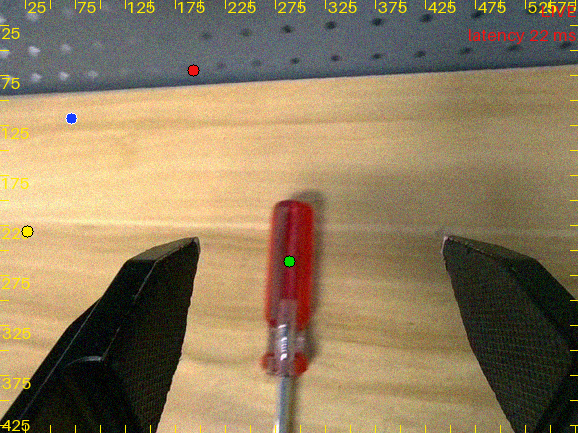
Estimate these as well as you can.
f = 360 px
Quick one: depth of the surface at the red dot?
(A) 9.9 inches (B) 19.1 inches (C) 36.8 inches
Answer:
A
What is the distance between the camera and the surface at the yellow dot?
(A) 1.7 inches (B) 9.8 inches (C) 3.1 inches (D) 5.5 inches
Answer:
B
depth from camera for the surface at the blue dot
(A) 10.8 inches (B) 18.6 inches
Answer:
A
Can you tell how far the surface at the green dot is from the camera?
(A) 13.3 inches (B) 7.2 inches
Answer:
B
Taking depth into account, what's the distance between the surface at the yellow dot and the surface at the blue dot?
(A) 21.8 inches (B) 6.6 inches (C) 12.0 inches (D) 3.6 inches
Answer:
D
